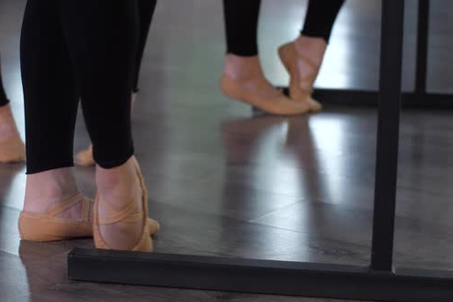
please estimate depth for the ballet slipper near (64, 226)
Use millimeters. 2191 mm
